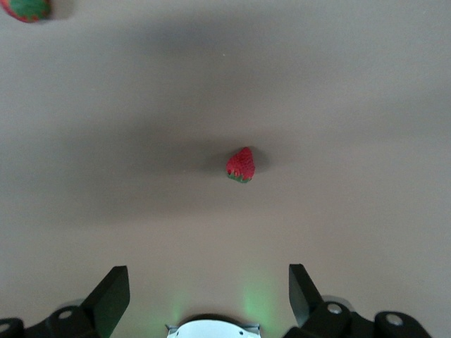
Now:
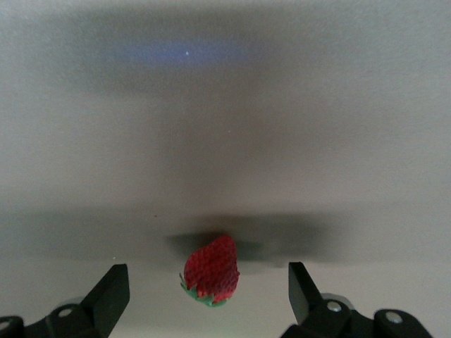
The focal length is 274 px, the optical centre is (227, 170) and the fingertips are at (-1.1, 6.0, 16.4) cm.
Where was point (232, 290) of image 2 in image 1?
[252, 173]
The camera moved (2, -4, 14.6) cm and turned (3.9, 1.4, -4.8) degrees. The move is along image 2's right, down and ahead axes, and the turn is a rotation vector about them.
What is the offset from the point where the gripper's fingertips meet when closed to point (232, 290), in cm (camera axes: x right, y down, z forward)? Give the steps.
Same point in image 1: (252, 173)
Lens distortion: small
With the camera's turn undone = (252, 173) rotated by (-3.9, -1.4, 4.8) degrees = (244, 193)
Parallax in y = 193 − 290 = -97 px
Pixels from centre = 193 − 170 = 23 px
Depth = (focal length × move down − pixels from centre × move ahead) / parallax = (274 × (-4) − 23 × 14.6) / (-97) = (-1096 − 335.8) / (-97) = -1431.8 / (-97) = 14.8 cm
Right of the camera = (x − centre x) × depth / focal length = (232 − 227) × 14.8 / 274 = 0.3 cm
Down from the camera = (y − centre y) × depth / focal length = (290 − 170) × 14.8 / 274 = 6.5 cm
Offset = (right, down, depth) − fingertips = (0.3, 6.5, 14.8) − (-1.1, 6.0, 16.4) = (1.4, 0.5, -1.6) cm
Between the fingers? yes
